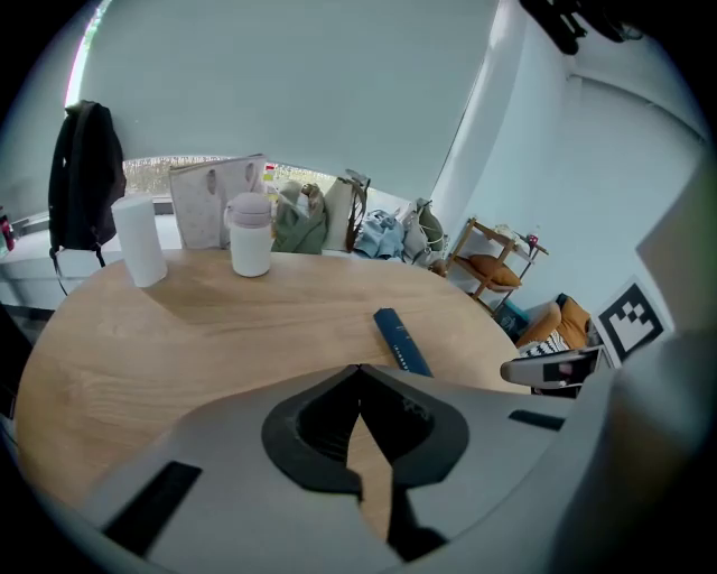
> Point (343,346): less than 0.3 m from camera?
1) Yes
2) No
1)
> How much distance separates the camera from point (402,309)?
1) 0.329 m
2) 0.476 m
1)
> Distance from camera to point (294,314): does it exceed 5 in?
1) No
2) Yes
2)
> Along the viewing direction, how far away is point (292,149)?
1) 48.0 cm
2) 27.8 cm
1)
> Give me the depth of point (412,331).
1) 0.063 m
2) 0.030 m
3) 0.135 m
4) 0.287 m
4)
